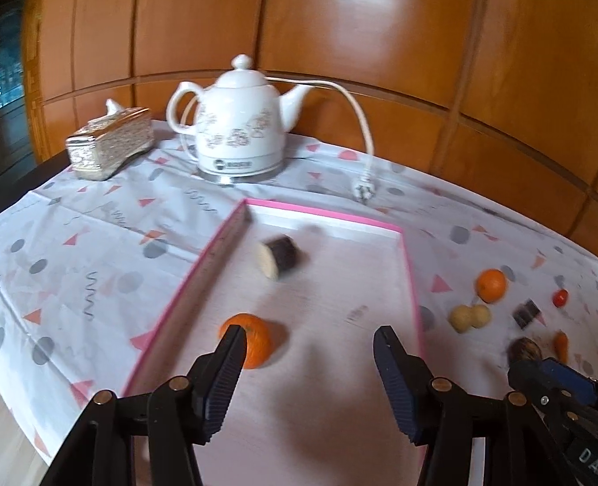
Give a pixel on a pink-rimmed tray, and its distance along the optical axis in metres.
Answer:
[355, 274], 0.272 metres

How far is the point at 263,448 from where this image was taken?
0.451 ft

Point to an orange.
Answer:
(253, 340)

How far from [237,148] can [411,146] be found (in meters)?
0.318

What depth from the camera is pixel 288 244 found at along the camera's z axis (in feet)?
0.842

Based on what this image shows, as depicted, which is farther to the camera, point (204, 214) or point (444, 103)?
point (444, 103)

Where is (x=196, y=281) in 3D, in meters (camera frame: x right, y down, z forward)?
(-0.089, 0.033, 0.225)

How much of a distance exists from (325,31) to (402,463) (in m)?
0.590

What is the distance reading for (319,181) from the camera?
0.436 meters

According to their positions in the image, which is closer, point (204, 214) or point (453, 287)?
point (453, 287)

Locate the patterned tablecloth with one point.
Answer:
(67, 250)

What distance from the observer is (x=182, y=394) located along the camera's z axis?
0.229 feet

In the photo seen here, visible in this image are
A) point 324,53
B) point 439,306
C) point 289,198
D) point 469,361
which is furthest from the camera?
point 324,53

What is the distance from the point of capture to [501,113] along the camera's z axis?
0.354 m

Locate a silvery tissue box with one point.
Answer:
(109, 143)

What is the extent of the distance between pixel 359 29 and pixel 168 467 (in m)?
0.552

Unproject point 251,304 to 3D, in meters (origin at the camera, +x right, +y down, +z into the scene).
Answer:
(-0.042, 0.053, 0.232)

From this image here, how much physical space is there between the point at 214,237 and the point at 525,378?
0.905ft

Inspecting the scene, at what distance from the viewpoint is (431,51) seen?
13.54 inches

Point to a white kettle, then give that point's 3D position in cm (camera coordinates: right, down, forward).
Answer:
(240, 125), at (-8.4, -16.8, 35.7)

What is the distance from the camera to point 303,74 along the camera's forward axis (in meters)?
0.450

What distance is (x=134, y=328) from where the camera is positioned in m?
0.199
